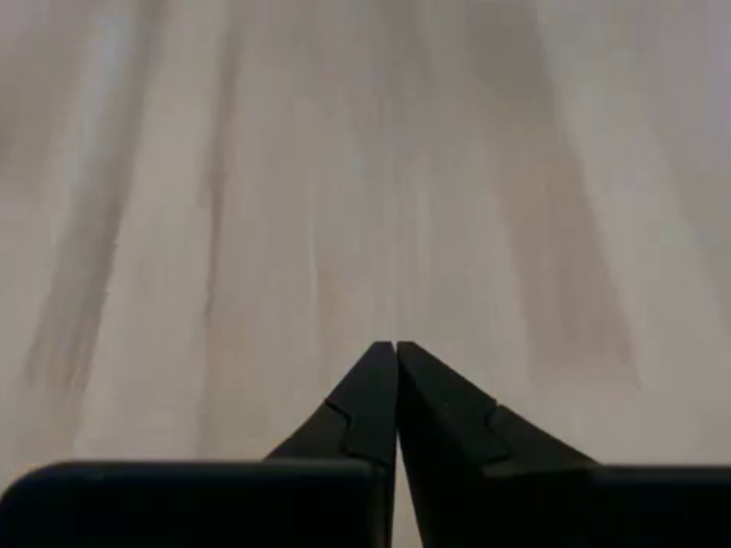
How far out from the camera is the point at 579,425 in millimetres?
208

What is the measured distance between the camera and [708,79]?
0.974 ft

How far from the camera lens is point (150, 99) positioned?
0.874 ft

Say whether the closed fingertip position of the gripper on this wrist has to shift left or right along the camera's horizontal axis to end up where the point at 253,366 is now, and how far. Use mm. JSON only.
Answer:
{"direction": "left", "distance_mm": 54}

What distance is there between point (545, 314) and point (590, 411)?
0.147 ft

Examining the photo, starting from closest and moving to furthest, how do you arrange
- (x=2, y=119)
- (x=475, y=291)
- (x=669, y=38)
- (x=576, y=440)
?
(x=576, y=440) < (x=475, y=291) < (x=2, y=119) < (x=669, y=38)

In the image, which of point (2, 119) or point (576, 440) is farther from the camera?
point (2, 119)

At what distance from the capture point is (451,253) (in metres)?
0.238

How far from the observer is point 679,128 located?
28.0cm

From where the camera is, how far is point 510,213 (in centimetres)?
24.9

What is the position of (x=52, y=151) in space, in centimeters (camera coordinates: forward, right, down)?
(24.8, -16.2, -6.4)

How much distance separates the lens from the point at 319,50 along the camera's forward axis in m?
0.288

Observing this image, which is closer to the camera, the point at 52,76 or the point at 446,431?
the point at 446,431

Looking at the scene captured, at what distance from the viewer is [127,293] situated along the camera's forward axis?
0.219 meters

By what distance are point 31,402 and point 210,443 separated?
0.077m

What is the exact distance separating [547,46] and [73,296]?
0.294m

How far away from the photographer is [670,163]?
0.269 meters

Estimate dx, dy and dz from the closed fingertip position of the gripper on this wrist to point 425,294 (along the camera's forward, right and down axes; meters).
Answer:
(0.118, 0.021, -0.010)

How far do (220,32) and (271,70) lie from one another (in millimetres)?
44

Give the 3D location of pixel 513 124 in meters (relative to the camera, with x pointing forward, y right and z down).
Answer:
(0.274, 0.081, -0.082)

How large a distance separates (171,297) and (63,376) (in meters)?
0.054

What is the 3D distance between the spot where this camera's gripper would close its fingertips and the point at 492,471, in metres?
0.054

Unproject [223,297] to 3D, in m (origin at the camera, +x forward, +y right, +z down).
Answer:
(0.221, -0.064, 0.011)

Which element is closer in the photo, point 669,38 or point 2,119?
point 2,119

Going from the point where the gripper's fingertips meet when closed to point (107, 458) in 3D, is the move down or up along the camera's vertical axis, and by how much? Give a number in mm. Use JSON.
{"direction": "down", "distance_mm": 54}

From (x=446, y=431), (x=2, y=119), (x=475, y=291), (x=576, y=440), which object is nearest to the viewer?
(x=446, y=431)

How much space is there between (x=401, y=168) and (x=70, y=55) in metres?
0.203
